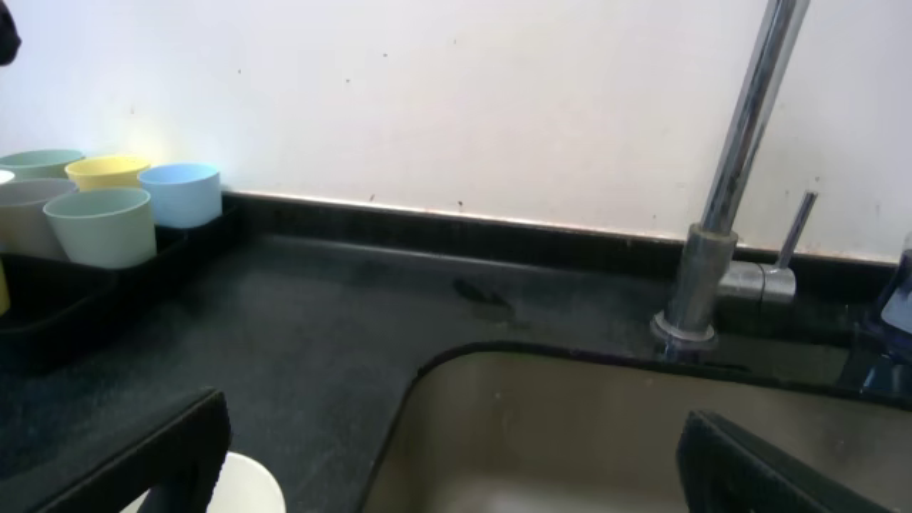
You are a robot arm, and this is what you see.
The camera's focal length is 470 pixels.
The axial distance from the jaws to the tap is 10.0 in.
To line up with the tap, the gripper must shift right.
